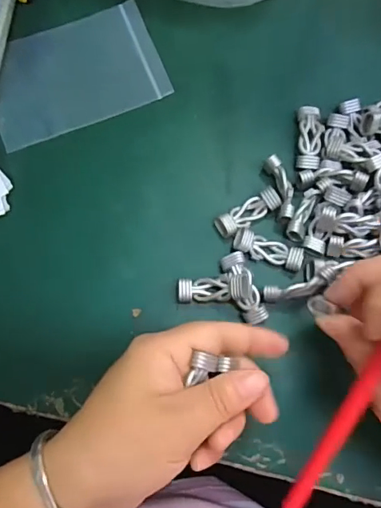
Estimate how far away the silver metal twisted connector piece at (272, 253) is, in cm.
28.7
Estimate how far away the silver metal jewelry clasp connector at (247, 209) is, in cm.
29.2
